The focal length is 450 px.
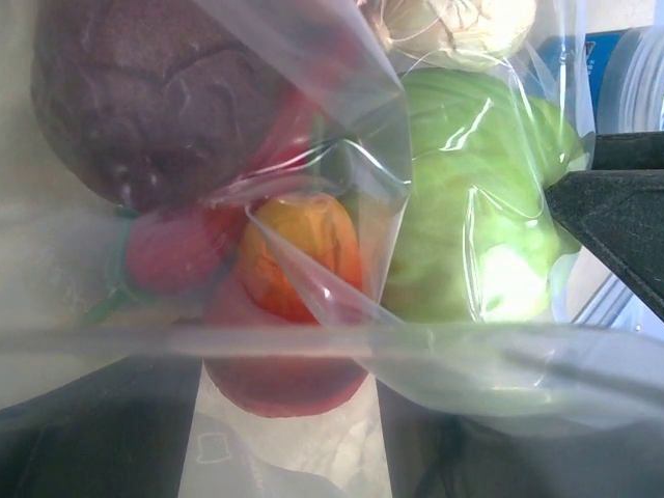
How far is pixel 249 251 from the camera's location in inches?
4.12

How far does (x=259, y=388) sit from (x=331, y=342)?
2.0cm

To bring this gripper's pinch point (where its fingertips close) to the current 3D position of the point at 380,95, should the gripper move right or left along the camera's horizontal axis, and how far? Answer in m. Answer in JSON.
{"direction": "right", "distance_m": 0.027}

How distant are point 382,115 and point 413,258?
3.9cm

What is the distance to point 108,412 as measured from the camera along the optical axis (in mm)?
73

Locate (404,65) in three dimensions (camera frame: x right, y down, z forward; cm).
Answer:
(2.0, -5.1, 12.6)

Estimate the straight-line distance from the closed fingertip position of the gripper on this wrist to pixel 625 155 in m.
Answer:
0.141

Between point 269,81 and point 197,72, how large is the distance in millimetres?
16

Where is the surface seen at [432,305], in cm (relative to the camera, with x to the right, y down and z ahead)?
(2.7, 1.6, 12.5)

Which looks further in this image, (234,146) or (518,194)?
(518,194)

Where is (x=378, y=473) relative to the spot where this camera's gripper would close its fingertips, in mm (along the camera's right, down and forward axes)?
(43, 114, 128)

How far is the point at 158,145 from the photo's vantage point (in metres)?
0.091

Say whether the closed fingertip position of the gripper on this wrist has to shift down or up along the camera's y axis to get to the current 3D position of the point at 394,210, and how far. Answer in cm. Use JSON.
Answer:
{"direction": "up", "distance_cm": 3.6}

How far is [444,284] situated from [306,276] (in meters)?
0.043

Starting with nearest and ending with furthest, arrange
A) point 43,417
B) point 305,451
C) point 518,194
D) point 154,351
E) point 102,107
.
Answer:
point 43,417 → point 102,107 → point 154,351 → point 518,194 → point 305,451

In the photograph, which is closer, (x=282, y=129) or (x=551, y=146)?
(x=282, y=129)

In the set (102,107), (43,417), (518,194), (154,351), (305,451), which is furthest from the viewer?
(305,451)

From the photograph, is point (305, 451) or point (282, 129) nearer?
point (282, 129)

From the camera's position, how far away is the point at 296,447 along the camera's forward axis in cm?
21.9

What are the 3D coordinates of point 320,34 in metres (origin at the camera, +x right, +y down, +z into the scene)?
(-0.003, -0.051, 0.106)

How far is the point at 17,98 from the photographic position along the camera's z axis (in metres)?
0.110

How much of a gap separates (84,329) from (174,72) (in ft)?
0.286

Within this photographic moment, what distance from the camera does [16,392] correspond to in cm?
12.6

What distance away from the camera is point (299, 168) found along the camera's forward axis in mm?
108

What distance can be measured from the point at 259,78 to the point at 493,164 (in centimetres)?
6.8

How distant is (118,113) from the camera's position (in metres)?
0.087

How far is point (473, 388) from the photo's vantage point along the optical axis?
3.58 inches
